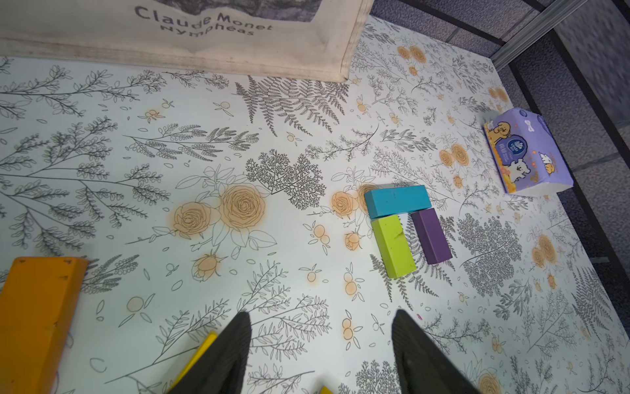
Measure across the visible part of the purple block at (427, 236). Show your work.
Real size ~ 3.1 cm
Opposite edges: (419, 239), (443, 231)
Size in the image = sqrt((443 - 419)**2 + (239 - 231)**2) = 25 px
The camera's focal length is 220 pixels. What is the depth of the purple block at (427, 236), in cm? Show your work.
Distance from the camera = focal length * real size / size in the image = 220 * 3.1 / 25 = 27.3 cm
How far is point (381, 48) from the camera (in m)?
0.381
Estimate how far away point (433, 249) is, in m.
0.259
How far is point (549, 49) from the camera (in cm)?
52.8
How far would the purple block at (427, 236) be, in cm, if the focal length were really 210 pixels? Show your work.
Distance from the camera = focal length * real size / size in the image = 210 * 3.1 / 25 = 26.0 cm
